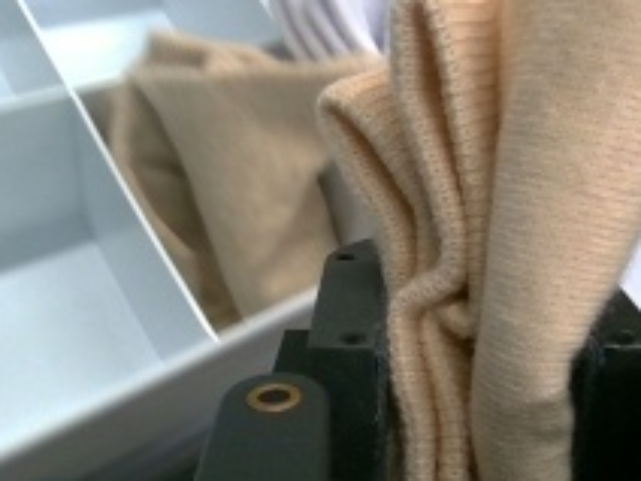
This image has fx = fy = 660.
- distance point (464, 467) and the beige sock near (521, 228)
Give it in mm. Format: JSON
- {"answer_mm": 34}
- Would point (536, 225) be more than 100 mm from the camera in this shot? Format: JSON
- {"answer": false}
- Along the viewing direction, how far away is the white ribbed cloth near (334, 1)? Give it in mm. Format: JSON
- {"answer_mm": 166}
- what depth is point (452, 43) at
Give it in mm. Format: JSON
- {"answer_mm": 72}
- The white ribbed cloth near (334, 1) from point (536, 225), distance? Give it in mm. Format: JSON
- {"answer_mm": 115}
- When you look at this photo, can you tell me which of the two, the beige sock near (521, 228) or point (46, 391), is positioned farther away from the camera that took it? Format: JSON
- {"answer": "point (46, 391)"}
